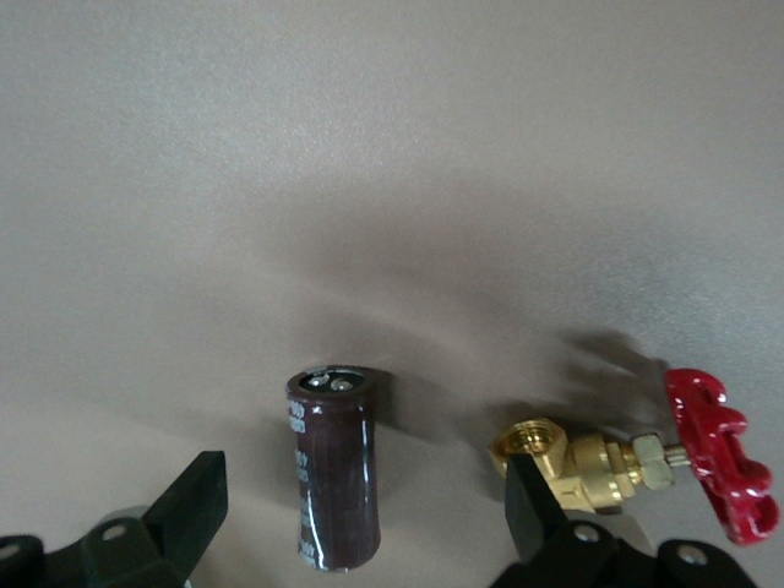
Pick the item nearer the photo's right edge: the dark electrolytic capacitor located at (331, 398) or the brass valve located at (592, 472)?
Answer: the brass valve
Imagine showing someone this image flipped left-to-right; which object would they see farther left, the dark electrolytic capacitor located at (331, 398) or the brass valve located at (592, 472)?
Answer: the brass valve
